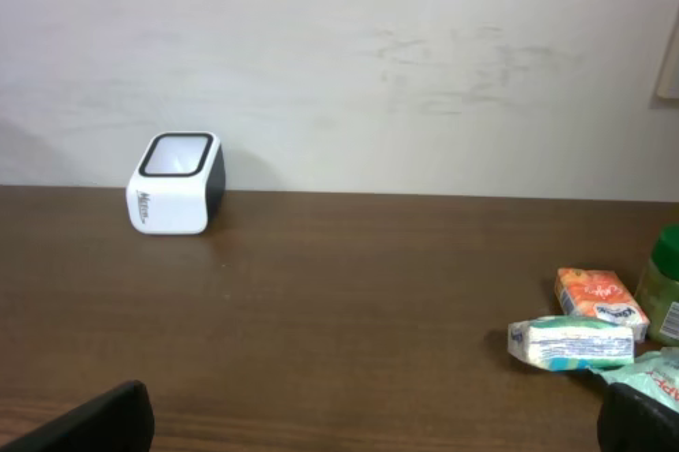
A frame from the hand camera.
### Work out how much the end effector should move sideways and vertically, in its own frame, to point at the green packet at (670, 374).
19.3cm right / 12.4cm down

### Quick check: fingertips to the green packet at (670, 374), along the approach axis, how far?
15.3cm

